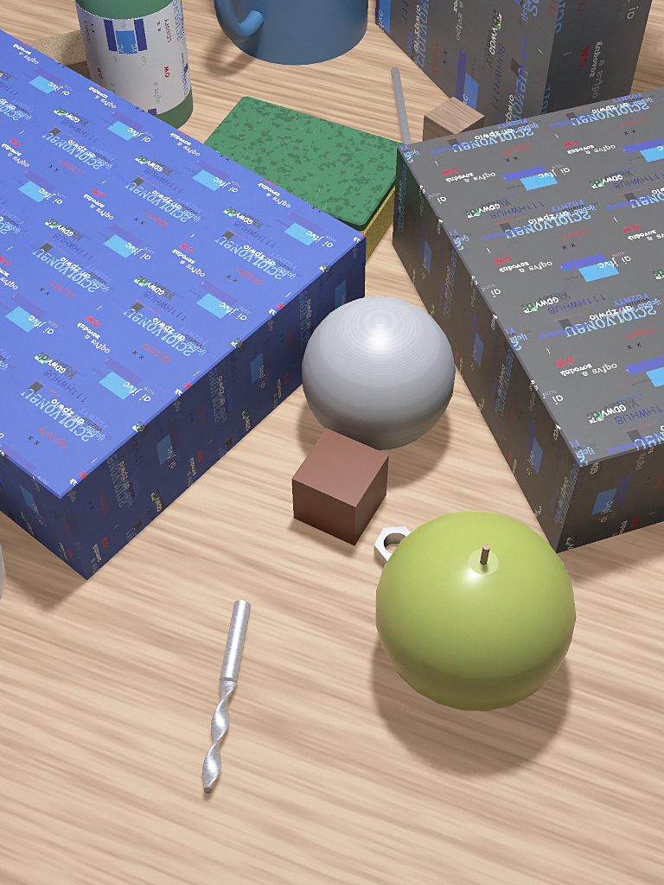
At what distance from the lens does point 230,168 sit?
1.795 ft

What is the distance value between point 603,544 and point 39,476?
233 mm

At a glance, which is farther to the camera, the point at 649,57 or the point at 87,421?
the point at 649,57

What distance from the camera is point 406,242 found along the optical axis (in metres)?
0.579

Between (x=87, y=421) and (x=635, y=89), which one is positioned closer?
(x=87, y=421)

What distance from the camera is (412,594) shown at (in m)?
0.413

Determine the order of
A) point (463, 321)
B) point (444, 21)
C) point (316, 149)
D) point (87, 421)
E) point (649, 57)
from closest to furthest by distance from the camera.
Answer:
point (87, 421), point (463, 321), point (316, 149), point (444, 21), point (649, 57)

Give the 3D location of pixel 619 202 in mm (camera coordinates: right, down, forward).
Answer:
(130, -108, 529)

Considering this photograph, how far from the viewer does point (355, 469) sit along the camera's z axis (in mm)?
483

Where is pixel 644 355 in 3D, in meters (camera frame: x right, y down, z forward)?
(0.126, -0.035, 0.474)

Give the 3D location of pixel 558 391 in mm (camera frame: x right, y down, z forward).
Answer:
(89, -20, 463)

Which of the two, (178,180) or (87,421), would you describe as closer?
(87,421)

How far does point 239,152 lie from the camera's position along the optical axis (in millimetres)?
601

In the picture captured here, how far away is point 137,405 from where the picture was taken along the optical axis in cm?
46.2

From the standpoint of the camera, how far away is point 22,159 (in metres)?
0.552

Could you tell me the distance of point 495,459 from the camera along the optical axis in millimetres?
523

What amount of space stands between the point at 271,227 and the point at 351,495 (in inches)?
5.18

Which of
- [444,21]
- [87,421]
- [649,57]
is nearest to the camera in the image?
[87,421]

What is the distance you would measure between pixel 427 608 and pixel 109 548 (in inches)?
5.83

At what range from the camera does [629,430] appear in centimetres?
45.1

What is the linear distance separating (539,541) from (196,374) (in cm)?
15.2

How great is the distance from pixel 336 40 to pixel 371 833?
465 mm

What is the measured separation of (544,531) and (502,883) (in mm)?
148
